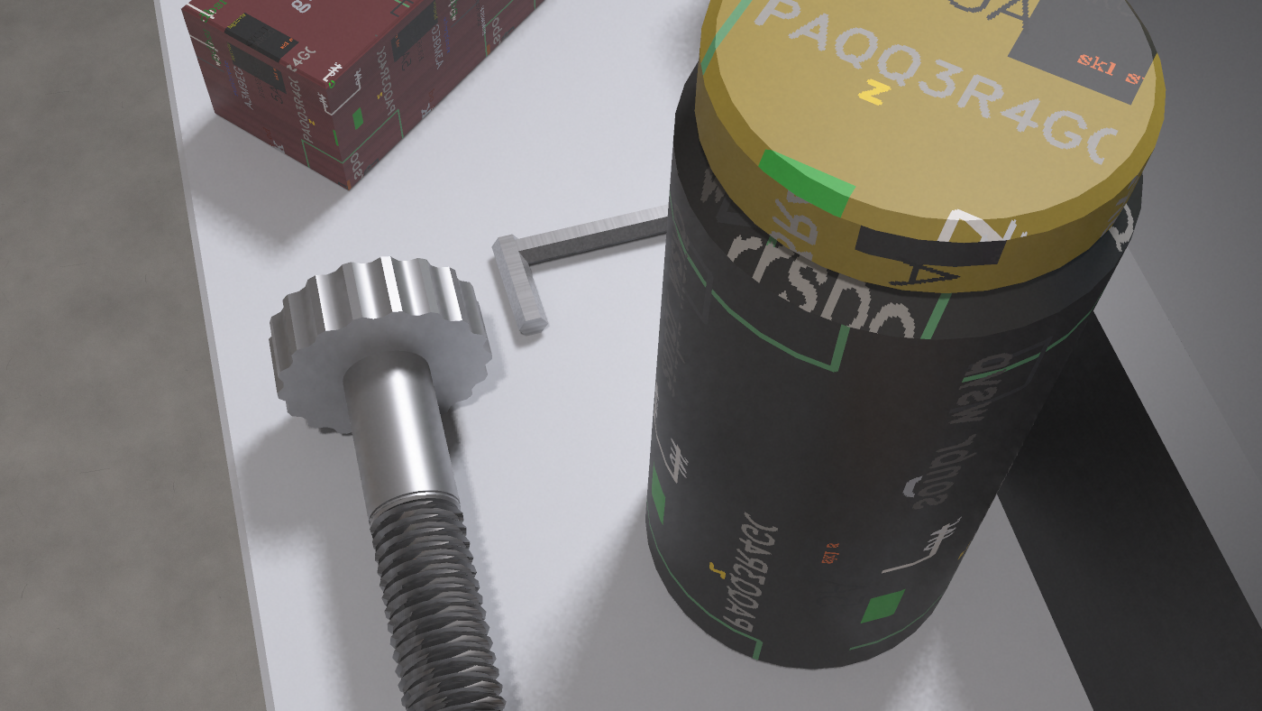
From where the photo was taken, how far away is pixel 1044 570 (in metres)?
0.310

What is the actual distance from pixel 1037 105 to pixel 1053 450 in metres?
0.123

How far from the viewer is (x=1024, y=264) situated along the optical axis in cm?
18.5

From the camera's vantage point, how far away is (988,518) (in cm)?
32.4

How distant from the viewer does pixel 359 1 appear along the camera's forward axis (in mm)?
355

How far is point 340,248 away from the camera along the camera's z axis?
1.188 feet

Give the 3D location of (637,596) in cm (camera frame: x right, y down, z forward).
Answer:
(0.2, 5.4, 31.2)

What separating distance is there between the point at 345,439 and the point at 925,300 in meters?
0.179

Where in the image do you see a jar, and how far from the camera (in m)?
[875, 294], 0.191 m

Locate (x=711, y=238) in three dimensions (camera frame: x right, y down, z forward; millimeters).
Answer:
(12, -17, 200)

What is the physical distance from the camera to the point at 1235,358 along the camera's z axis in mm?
347

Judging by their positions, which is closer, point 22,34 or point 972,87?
point 972,87

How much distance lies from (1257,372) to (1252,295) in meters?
0.024

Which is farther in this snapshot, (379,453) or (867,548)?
(379,453)

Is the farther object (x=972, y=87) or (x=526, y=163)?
(x=526, y=163)

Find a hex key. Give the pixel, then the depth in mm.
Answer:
[560,245], 357 mm

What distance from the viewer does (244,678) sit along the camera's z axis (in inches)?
38.38

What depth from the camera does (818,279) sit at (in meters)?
0.192

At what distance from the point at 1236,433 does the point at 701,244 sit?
0.625ft
